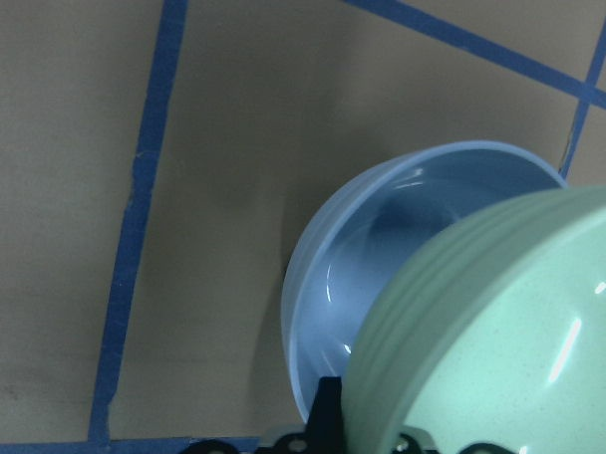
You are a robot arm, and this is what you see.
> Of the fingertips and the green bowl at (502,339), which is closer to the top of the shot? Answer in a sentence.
The green bowl at (502,339) is closer to the top edge than the fingertips.
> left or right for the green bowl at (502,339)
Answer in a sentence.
To bring the tool in line with the green bowl at (502,339), nudge it right.
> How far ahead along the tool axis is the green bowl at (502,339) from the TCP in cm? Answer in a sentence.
Ignoring sideways offset, the green bowl at (502,339) is ahead of the fingertips along the approach axis by 0.9 centimetres.
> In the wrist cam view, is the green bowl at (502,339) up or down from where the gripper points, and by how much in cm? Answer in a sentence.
The gripper-frame vertical offset from the gripper line to the green bowl at (502,339) comes out to 2.1 centimetres up.
